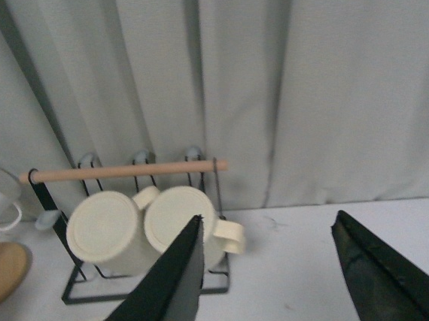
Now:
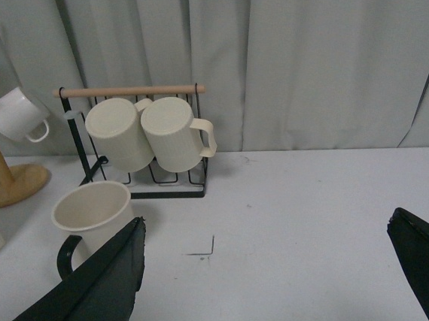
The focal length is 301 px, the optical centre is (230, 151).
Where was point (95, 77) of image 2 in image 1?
[78, 139]
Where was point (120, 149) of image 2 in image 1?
[117, 264]
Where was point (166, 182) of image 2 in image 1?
hidden
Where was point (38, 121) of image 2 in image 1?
[5, 206]
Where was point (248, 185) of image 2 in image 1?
[282, 267]
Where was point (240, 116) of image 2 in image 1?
[266, 174]
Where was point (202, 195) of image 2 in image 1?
[227, 290]
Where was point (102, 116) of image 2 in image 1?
[90, 223]
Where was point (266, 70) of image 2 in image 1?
[303, 126]
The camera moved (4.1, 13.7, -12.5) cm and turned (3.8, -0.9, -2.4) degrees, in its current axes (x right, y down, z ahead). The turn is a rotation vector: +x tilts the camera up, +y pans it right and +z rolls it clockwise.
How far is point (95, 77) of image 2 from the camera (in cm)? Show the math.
Same point in image 1: (78, 139)
Lens distortion: small
Corrected for the turn = (78, 139) rotated by (-3.8, 0.9, 2.4) degrees = (84, 153)
Parallax in y = 153 - 77 = 76 px
Pixels from centre = 153 - 151 = 2 px
Depth = (focal length * move down - pixels from centre * move ahead) / parallax = (301 * 13.7 - 2 * (-12.5)) / 76 = (4123.7 - (-25)) / 76 = 4148.7 / 76 = 54.6 cm
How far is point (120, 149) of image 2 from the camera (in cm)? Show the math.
Same point in image 1: (117, 264)
Lens distortion: small
Corrected for the turn = (117, 264) rotated by (-3.8, 0.9, 2.4) degrees = (114, 282)
Parallax in y = 282 - 149 = 133 px
Pixels from centre = 282 - 151 = 131 px
Depth = (focal length * move down - pixels from centre * move ahead) / parallax = (301 * 13.7 - 131 * (-12.5)) / 133 = (4123.7 - (-1637.5)) / 133 = 5761.2 / 133 = 43.3 cm
